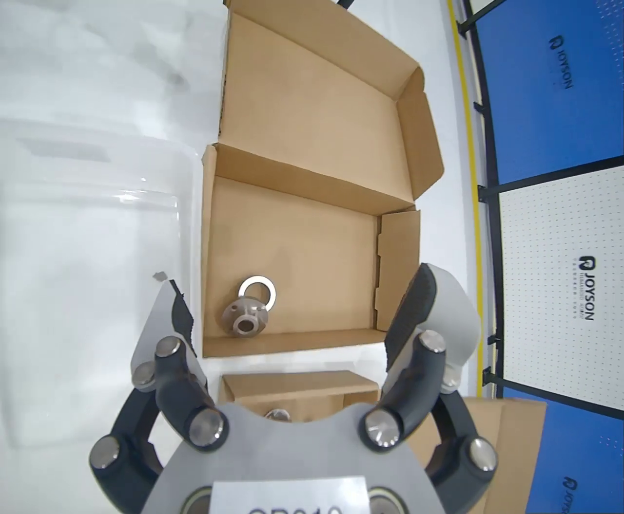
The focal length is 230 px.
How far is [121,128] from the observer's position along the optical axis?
9.71 inches

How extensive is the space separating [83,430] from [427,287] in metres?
0.354

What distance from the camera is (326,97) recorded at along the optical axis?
331mm

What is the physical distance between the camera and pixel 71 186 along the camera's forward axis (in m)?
0.225

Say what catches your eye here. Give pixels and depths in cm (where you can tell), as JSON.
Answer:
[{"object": "flat ring", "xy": [258, 290]}, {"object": "metal flange", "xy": [245, 320], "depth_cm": 28.9}]

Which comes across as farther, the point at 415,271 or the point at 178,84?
the point at 415,271

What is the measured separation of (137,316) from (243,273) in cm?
12.3

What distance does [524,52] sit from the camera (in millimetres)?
1032

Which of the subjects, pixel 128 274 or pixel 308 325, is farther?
pixel 308 325

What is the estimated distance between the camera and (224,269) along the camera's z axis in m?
0.294

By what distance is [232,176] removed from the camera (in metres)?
0.295

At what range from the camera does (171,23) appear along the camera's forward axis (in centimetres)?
27.1

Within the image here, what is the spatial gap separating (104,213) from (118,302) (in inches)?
3.79

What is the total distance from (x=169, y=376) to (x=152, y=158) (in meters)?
0.277

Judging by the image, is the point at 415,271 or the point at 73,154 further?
the point at 415,271

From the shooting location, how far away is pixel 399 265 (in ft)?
1.250

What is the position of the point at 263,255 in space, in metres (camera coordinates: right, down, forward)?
(-0.059, 0.003, 0.320)

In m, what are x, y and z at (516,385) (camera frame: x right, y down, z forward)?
(1.642, 1.027, 1.713)
